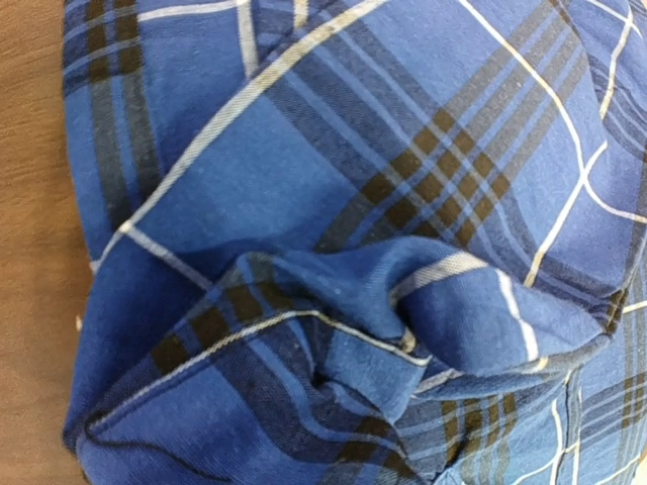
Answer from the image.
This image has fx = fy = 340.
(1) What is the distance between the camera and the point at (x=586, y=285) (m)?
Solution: ~0.122m.
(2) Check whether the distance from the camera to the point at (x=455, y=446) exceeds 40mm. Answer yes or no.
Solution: Yes.
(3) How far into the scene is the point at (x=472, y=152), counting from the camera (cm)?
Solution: ~10.1cm.
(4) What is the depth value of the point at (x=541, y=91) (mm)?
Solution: ~108mm.
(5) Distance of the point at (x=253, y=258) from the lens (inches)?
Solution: ~3.1in.
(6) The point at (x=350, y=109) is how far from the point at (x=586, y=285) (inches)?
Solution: ~5.0in.
